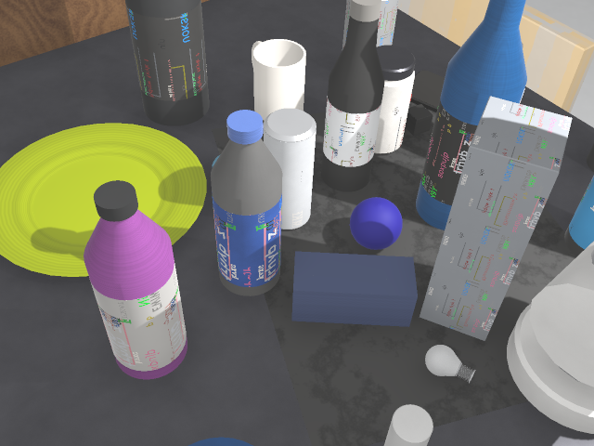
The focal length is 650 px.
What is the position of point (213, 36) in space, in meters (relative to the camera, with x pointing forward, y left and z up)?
(1.000, 0.130, 0.288)

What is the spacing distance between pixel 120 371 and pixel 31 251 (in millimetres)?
177

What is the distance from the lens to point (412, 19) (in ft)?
3.463

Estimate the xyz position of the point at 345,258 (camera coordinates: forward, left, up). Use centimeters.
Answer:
(63.5, -4.8, -3.5)

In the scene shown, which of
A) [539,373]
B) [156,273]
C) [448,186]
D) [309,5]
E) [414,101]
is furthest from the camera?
[309,5]

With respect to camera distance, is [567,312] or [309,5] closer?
[567,312]

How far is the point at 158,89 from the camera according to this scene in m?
0.807

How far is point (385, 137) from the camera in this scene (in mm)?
794

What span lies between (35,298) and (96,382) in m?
0.123

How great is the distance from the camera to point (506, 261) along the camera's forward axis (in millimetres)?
551

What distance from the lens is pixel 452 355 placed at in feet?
1.938

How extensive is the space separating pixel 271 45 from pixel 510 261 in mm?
448

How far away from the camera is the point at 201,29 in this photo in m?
0.786

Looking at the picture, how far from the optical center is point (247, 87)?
91.1cm

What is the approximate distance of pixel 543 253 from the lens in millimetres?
715

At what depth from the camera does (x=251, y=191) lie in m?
0.559

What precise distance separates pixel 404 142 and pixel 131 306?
0.457 meters

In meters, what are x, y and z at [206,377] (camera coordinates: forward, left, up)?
(0.596, 0.083, -0.143)

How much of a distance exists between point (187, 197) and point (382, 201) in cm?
22.4

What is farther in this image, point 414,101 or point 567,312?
point 414,101

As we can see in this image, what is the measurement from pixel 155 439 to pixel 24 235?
28.1 centimetres

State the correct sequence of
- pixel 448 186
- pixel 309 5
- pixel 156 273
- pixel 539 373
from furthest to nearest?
1. pixel 309 5
2. pixel 448 186
3. pixel 539 373
4. pixel 156 273
